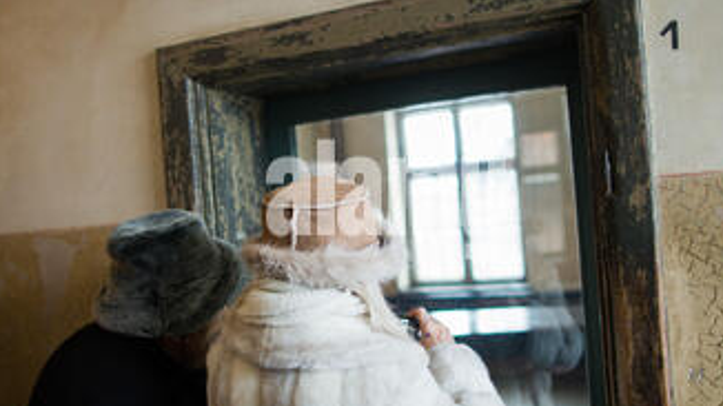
Q: How much extra depth does the person in black coat at (129, 400) have over the fur coat collar at (309, 329)? Reply in plain English.
A: Approximately 0.24 m.
Q: How much extra depth does the grey fur hat at (167, 276) have over the woman in white fur coat at (342, 382)? Reply in plain English.
A: Approximately 0.29 m.
Q: How much extra depth does the surface at (586, 351) have over the surface at (666, 265)? Reply in plain English.
A: Approximately 0.24 m.
Q: How much extra depth does the doorway at (482, 256) have over the weathered door frame at (597, 129)? Reply in plain English.
A: Approximately 0.37 m.
